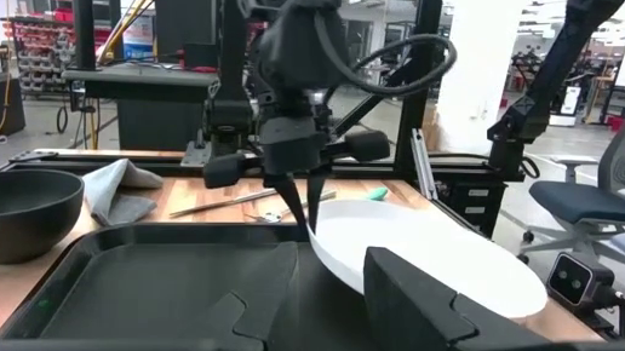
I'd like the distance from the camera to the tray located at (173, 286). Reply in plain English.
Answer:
I'd say 40.3cm.
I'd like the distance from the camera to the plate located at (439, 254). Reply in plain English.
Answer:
I'd say 47.2cm.
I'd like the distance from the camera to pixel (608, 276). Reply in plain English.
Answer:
I'd say 39.6cm.
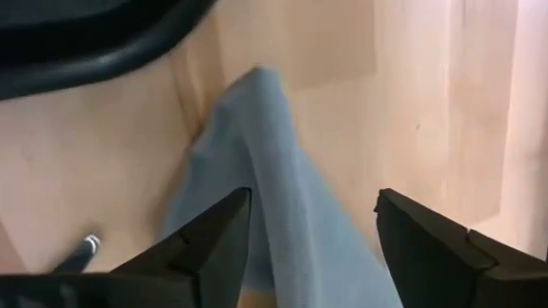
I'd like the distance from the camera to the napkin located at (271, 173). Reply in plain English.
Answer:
I'd say 16.8cm.
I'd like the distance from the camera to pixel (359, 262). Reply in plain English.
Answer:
I'd say 23.4cm.
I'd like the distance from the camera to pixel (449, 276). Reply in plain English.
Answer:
I'd say 6.6cm.
